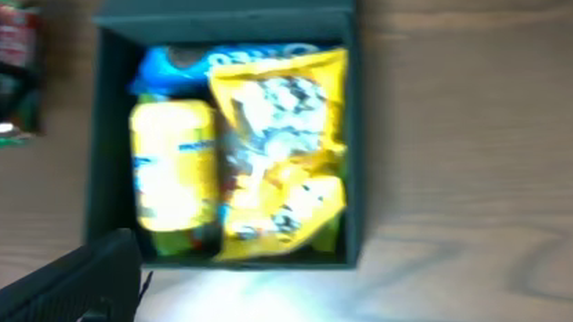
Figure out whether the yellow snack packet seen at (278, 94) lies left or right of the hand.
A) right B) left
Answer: B
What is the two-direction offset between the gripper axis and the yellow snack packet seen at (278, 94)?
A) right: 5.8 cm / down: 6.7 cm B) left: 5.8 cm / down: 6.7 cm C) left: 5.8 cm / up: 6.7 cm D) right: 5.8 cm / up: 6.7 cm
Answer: B
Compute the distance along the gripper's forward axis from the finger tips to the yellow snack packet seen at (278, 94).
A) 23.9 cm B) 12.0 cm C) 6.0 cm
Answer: A
